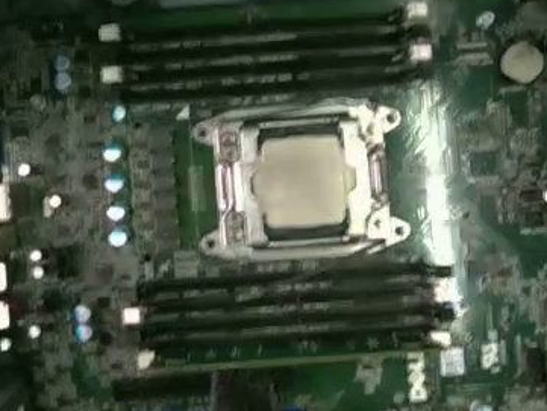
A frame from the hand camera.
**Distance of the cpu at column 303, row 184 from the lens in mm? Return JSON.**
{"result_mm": 296}

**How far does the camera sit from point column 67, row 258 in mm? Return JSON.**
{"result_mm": 294}

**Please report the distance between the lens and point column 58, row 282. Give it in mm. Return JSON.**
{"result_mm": 295}

